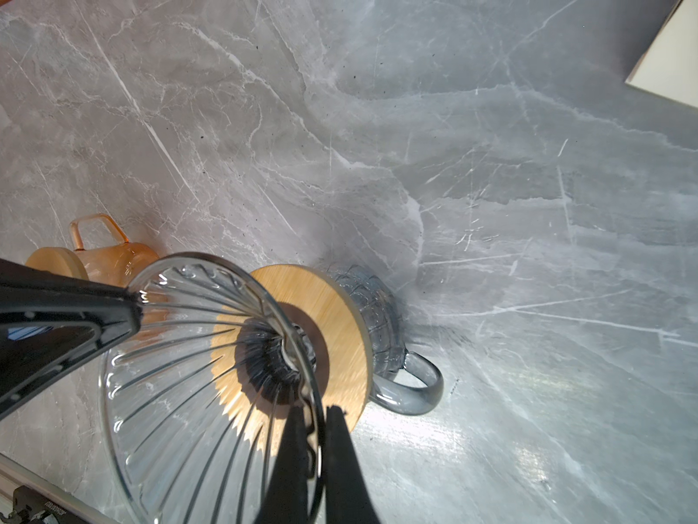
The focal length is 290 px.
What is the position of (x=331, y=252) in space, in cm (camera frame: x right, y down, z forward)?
(-1.7, -0.9, 26.7)

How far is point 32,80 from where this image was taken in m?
0.411

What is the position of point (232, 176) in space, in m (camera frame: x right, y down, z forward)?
(-0.124, -0.085, 0.298)

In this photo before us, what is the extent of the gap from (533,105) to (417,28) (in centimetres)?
10.9

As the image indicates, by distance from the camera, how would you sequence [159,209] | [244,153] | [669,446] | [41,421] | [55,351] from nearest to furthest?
[55,351]
[669,446]
[244,153]
[159,209]
[41,421]

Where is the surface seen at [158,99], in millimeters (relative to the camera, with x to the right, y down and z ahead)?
(-232, -184, 330)

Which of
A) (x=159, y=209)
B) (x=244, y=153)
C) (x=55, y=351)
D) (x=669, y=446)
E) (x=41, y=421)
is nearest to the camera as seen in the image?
(x=55, y=351)

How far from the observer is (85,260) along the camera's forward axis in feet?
0.857

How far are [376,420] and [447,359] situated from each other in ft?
0.258

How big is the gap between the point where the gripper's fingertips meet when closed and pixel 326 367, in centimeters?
5.8

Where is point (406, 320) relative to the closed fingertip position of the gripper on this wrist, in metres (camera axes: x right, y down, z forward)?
(0.055, -0.003, 0.153)

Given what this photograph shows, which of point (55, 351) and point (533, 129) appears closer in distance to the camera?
point (55, 351)

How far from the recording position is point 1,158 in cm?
44.0

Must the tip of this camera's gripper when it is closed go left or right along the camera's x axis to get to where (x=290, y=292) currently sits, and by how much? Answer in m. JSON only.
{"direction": "left", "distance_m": 0.023}

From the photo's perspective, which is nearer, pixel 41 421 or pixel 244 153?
pixel 244 153

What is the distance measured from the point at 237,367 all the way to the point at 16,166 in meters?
0.592

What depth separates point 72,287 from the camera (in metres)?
0.105

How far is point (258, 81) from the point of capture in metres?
0.288

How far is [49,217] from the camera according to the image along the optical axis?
397 millimetres

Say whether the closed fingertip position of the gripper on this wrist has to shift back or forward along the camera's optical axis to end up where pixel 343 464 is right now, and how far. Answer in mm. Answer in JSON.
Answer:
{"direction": "back", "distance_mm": 25}

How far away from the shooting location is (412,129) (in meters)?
0.245

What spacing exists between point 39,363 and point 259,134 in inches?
9.62

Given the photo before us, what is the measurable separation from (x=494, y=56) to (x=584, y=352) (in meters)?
0.207

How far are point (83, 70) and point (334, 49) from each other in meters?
0.383

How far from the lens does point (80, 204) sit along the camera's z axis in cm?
37.6

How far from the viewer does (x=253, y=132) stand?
0.290 metres
